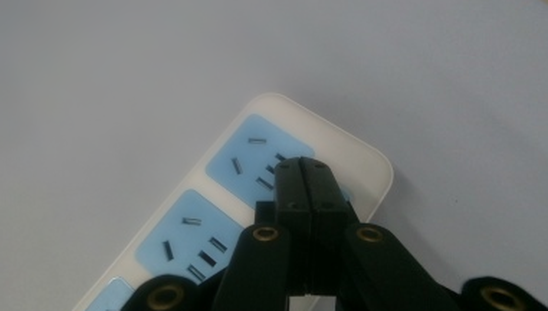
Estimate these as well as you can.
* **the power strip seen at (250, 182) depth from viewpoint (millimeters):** 126
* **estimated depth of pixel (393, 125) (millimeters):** 161
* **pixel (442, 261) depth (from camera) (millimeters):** 134
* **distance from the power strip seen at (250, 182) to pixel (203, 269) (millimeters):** 37
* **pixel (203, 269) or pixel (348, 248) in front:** pixel (348, 248)
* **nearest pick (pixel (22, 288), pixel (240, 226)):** pixel (240, 226)
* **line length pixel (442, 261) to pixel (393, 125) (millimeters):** 67
